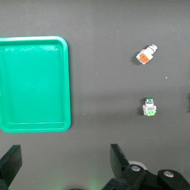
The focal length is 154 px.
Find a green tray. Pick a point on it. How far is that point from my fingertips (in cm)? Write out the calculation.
Where the fingertips would meet: at (66, 154), depth ~ 16.4 cm
Green tray: at (27, 83), depth ~ 54.5 cm
Forward = object depth - fingertip depth = 54.5 - 16.4 = 38.1 cm
Right of the fingertips ~ -16.2 cm
Down from the fingertips ~ -11.0 cm
Straight-line distance = sqrt(forward**2 + right**2 + down**2) = sqrt(38.1**2 + (-16.2)**2 + (-11.0)**2) = 42.8 cm
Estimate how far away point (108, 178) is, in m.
0.653
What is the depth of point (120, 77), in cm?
54.3
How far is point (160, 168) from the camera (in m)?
0.640
